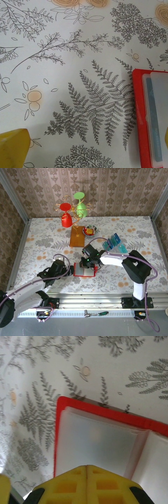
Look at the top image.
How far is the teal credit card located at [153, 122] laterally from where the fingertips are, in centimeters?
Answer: 6.1 cm right
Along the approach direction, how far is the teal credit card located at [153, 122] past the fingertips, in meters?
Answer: 0.043 m
